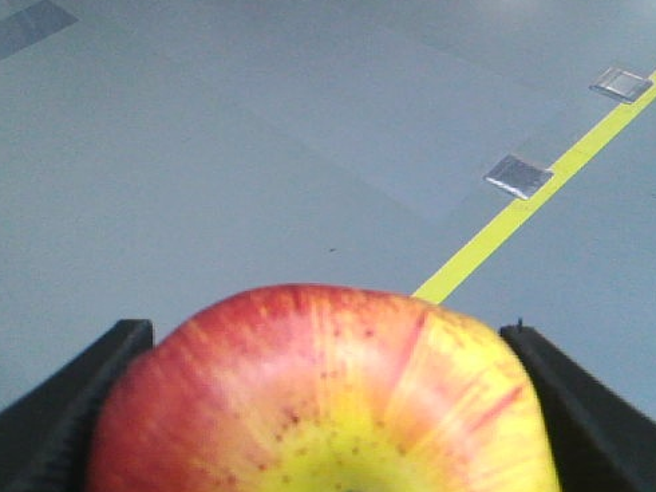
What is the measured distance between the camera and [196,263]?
152.2cm

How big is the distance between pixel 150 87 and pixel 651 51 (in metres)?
1.46

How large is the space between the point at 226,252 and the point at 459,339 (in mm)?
1455

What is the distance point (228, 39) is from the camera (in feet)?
7.01

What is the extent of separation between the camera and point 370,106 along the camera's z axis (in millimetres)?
1823

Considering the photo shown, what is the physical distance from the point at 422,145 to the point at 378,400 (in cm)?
164.2

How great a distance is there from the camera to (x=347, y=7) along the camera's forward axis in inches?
85.85

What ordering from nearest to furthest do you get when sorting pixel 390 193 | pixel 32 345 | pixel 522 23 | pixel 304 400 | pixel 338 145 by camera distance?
pixel 304 400
pixel 32 345
pixel 390 193
pixel 338 145
pixel 522 23

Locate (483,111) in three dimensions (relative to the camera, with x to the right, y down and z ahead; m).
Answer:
(0.417, -0.359, 1.751)

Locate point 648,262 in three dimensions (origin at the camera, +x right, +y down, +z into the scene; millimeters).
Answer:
(664, 32, 1383)

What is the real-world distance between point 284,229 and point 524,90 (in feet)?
2.57

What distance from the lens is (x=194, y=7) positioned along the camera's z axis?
2.30 metres

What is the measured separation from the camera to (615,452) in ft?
0.27

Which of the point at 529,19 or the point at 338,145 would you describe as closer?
the point at 338,145

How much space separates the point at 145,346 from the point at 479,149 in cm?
162.3

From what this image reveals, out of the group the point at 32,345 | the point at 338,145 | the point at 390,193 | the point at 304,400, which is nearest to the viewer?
the point at 304,400

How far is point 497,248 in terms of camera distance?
144.9 centimetres

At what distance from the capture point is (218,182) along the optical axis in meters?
1.69

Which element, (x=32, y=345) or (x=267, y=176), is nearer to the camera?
(x=32, y=345)

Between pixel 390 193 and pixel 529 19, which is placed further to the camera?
pixel 529 19

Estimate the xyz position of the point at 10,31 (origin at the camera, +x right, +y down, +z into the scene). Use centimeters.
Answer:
(-112.9, -76.3, 233.0)

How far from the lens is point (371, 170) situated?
5.433 ft

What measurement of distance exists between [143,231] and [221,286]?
28.4 centimetres
